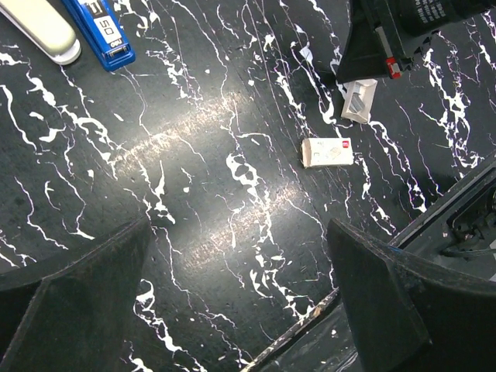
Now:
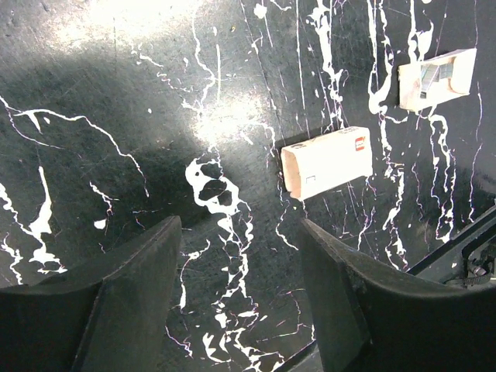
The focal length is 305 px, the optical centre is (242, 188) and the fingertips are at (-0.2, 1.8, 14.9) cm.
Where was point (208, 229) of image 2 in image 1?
[242, 194]
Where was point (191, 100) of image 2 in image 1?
[224, 125]
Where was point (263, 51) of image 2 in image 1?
[256, 99]
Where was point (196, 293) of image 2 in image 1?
[241, 237]
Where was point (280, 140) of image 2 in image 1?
[274, 142]
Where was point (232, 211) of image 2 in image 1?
[255, 183]
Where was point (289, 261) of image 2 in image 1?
[297, 219]
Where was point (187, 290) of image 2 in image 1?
[235, 234]
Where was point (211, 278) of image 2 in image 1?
[249, 227]
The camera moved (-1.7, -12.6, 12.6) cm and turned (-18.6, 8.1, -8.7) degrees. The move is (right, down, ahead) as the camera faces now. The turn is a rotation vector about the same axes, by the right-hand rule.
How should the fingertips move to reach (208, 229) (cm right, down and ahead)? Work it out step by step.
Same point in image 1: (242, 194)
Lens distortion: small
Corrected for the turn = (242, 194) rotated by (18.6, -8.1, 8.7) degrees = (204, 88)
Shift in y = 88 - 229 = -141 px
Pixels from centre = 88 - 188 = -100 px
Depth = (focal length · move down - pixels from centre · move ahead) / shift = (305 · (-12.6) - (-100) · 12.6) / (-141) = (-3843 - (-1260)) / (-141) = -2583 / (-141) = 18.3 cm
Right of the camera = (x - centre x) · depth / focal length = (208 - 242) · 18.3 / 305 = -2.0 cm
Down from the camera = (y - centre y) · depth / focal length = (229 - 188) · 18.3 / 305 = 2.5 cm
Offset = (right, down, depth) - fingertips = (-2.0, 2.5, 18.3) - (-0.2, 1.8, 14.9) = (-1.8, 0.7, 3.4) cm
Between the fingers? no
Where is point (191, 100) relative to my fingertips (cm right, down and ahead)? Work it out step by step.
Same point in image 1: (224, 125)
Lens distortion: small
Corrected for the turn = (224, 125) rotated by (18.6, -8.1, 8.7) degrees = (194, 2)
Shift in y = 2 - 100 = -98 px
Pixels from centre = 2 - 188 = -186 px
Depth = (focal length · move down - pixels from centre · move ahead) / shift = (305 · (-12.6) - (-186) · 12.6) / (-98) = (-3843 - (-2343.6)) / (-98) = -1499.4 / (-98) = 15.3 cm
Right of the camera = (x - centre x) · depth / focal length = (191 - 242) · 15.3 / 305 = -2.6 cm
Down from the camera = (y - centre y) · depth / focal length = (100 - 188) · 15.3 / 305 = -4.4 cm
Offset = (right, down, depth) - fingertips = (-2.6, -4.4, 15.3) - (-0.2, 1.8, 14.9) = (-2.4, -6.2, 0.4) cm
Between the fingers? no
